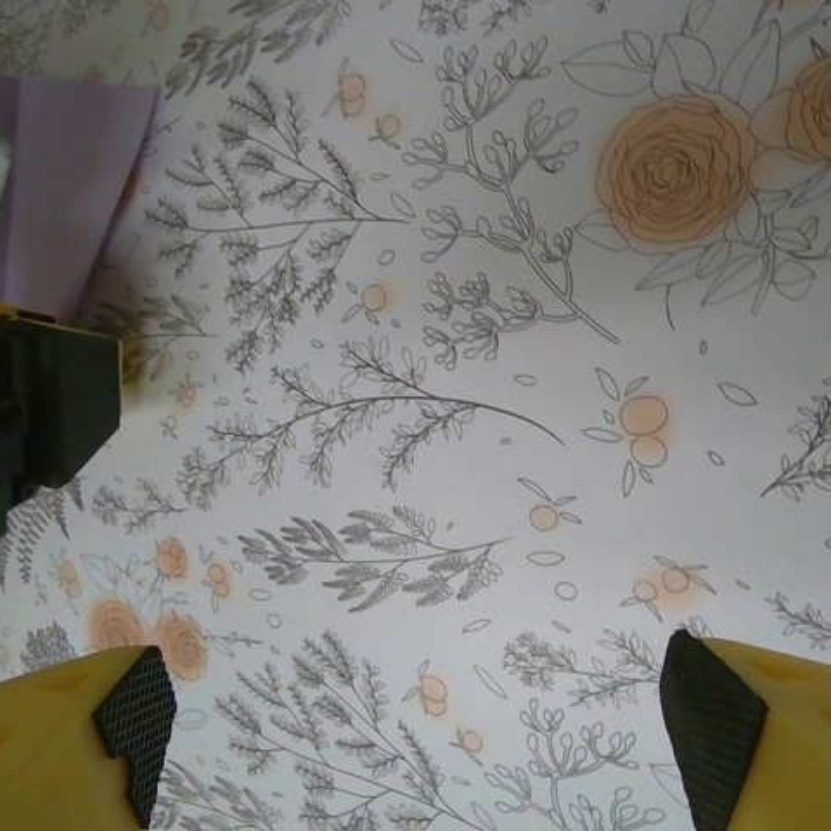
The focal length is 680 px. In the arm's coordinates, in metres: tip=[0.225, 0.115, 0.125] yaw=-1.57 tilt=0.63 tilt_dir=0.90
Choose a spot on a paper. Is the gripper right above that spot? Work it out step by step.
Paper: pixel (70, 156)
Spot straight below the gripper: (615, 516)
Error right in the picture ≈ -0.231 m
Error up in the picture ≈ 0.139 m
Picture right, in the arm's axes = (cos(yaw), sin(yaw)) = (cos(-1.57), sin(-1.57)) = (0.001, -1.000)
Picture up, in the arm's axes = (-sin(yaw), cos(yaw)) = (1.000, 0.001)
Move = error right × picture right + error up × picture up = -0.231 × (0.001, -1.000) + 0.139 × (1.000, 0.001) = (0.139, 0.231) m
Target = tip + move = (0.225, 0.115) + (0.139, 0.231) = (0.364, 0.346) m
Length of the move = √(0.139² + 0.231²) = 0.270 m
Lined up (within 0.02 m)? 0.270 ≥ 0.02, so no
